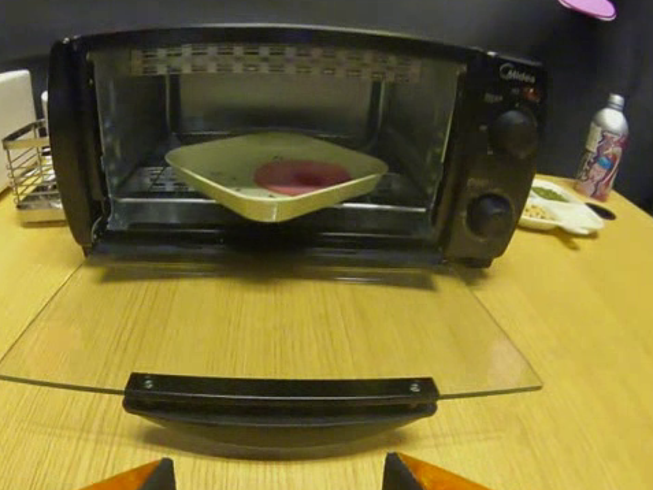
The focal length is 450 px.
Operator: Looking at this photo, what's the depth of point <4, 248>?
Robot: Point <4, 248> lies at roughly 30.4 centimetres from the camera.
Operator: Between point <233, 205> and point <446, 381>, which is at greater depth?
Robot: Of point <233, 205> and point <446, 381>, the camera is farther from point <233, 205>.
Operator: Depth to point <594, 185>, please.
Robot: Point <594, 185> lies at roughly 53.7 centimetres from the camera.
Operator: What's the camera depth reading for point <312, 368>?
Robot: From the lens, point <312, 368> is about 22.5 centimetres away.
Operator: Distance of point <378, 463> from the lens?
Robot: In camera coordinates, point <378, 463> has a depth of 17.6 centimetres.
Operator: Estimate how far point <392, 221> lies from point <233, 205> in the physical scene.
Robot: Taking depth into account, point <233, 205> and point <392, 221> are 11.2 centimetres apart.
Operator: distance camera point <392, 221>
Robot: The distance from the camera to point <392, 221> comes out to 30.7 centimetres.
